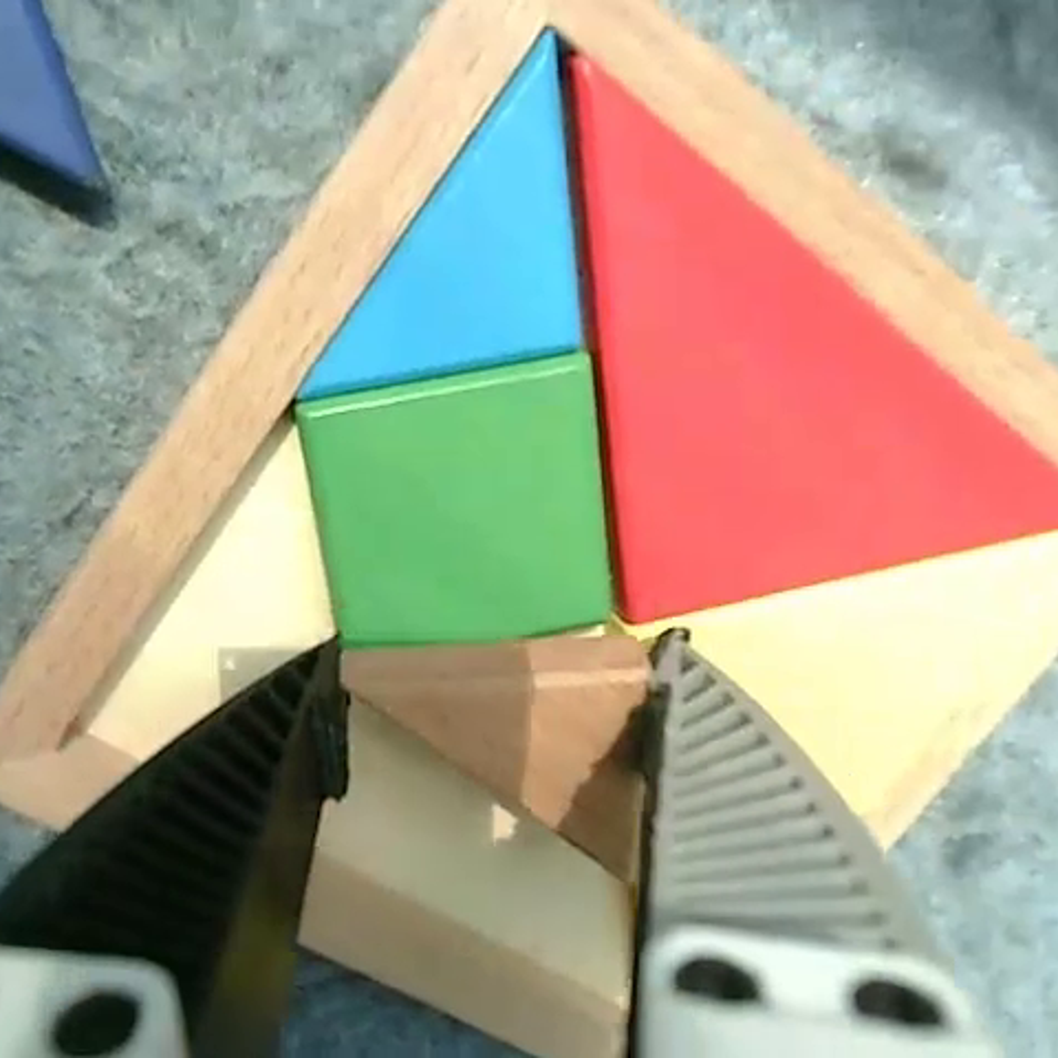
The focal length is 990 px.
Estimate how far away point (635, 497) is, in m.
0.125
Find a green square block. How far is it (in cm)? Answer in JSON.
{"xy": [457, 486], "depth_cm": 12.0}
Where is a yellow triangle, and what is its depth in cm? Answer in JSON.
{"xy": [887, 671], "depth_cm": 13.8}
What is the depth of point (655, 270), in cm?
11.7
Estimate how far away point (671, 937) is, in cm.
7.7
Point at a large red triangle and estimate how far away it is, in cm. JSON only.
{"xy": [794, 446], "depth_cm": 12.6}
